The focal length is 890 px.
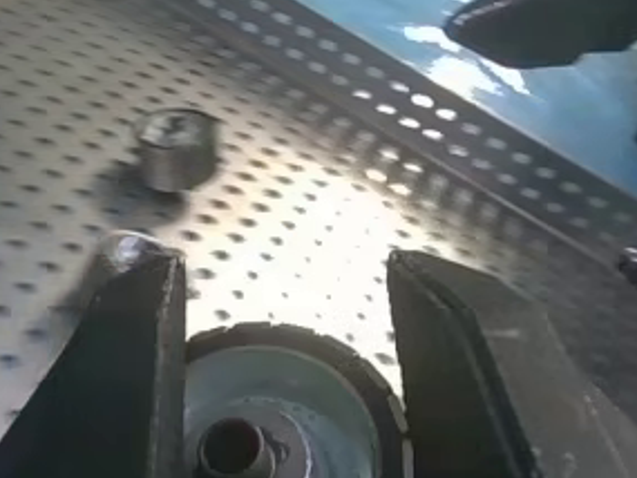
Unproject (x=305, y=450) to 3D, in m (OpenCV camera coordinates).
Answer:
(-0.002, 0.020, 0.087)

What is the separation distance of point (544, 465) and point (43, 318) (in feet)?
0.790

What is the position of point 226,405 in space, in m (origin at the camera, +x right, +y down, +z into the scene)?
(-0.009, 0.017, 0.090)

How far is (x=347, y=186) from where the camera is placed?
1.391 ft

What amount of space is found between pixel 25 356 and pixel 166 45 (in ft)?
0.750

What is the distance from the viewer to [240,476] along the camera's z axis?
0.084m

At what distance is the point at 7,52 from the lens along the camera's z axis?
385mm

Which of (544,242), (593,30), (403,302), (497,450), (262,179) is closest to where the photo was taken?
(497,450)

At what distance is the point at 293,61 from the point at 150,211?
165 mm

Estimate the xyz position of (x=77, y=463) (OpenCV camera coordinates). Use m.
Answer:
(-0.018, 0.017, 0.063)

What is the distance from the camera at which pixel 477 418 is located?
7.3cm

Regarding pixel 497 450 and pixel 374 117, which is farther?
pixel 374 117

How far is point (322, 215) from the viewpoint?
396 mm

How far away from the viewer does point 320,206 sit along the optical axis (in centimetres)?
40.2

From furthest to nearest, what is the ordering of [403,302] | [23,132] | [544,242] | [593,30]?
[544,242] > [23,132] > [593,30] > [403,302]

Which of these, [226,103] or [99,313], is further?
[226,103]

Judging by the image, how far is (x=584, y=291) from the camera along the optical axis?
1.452 feet

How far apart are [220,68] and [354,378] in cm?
38.0

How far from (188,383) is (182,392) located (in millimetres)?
15

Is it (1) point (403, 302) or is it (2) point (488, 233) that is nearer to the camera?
(1) point (403, 302)

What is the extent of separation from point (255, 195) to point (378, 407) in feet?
0.979

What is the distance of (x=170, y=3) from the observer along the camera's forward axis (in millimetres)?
484

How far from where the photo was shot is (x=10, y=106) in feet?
1.170
